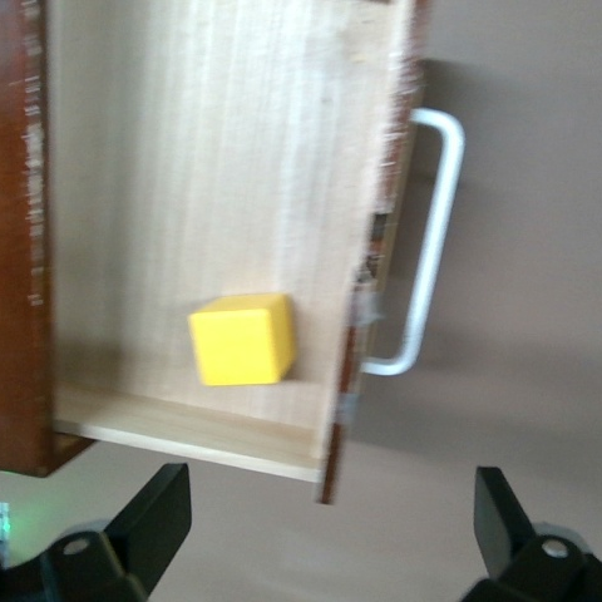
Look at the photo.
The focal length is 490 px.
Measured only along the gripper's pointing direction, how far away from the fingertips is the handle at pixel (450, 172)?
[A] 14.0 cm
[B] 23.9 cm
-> A
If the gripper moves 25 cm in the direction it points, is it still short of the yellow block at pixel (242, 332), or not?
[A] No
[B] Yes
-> A
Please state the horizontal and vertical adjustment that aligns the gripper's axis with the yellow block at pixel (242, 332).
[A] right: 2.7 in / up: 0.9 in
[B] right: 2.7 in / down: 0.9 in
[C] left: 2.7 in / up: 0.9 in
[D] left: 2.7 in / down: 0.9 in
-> C
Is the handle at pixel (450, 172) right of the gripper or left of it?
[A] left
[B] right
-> B
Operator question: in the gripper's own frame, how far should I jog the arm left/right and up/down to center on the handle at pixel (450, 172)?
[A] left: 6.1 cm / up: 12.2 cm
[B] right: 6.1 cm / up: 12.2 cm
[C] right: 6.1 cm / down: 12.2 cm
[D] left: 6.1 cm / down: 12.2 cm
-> B
